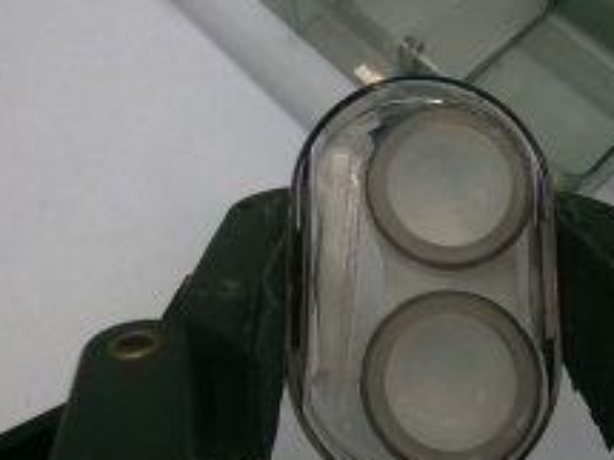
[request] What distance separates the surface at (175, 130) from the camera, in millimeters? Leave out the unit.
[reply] 185
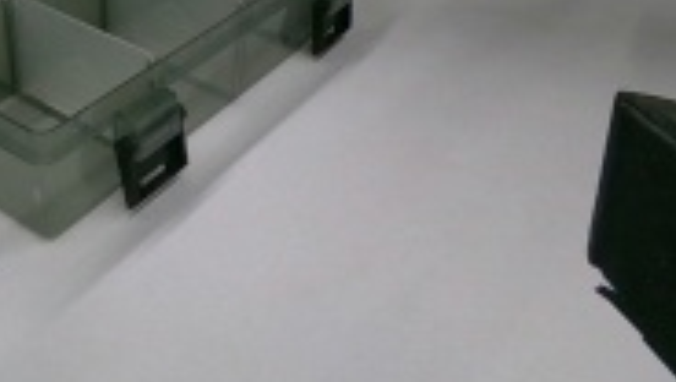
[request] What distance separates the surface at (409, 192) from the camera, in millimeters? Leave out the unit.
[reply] 271
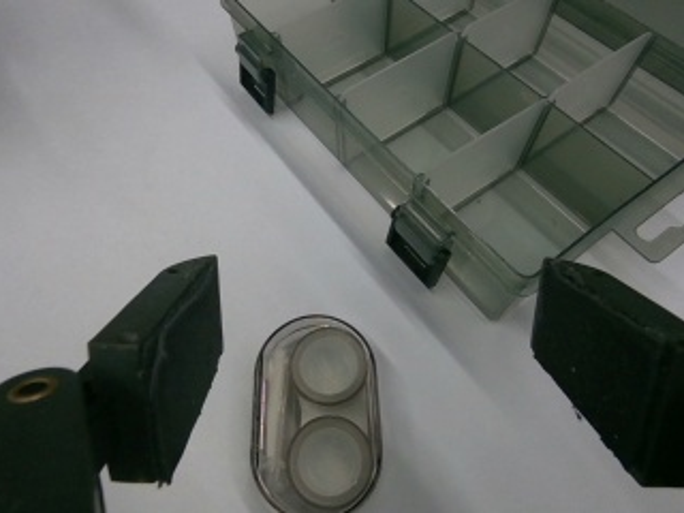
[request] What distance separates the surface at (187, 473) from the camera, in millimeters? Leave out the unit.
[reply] 155
